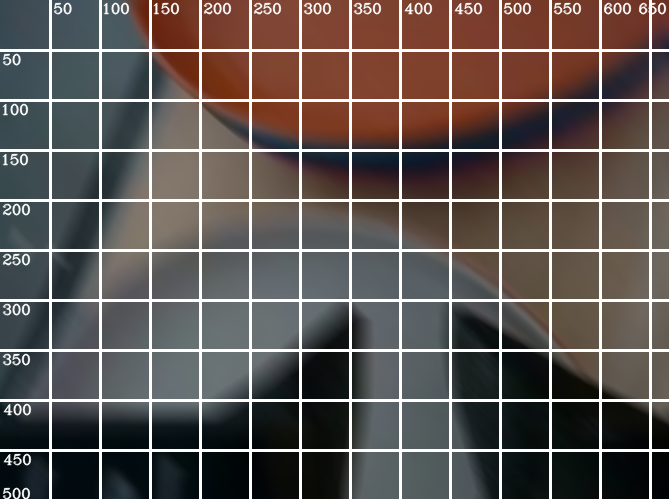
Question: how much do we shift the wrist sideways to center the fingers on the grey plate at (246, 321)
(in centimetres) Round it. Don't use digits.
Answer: Left by six centimetres.

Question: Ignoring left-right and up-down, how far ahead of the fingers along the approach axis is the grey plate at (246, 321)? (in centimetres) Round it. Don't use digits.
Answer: Six centimetres.

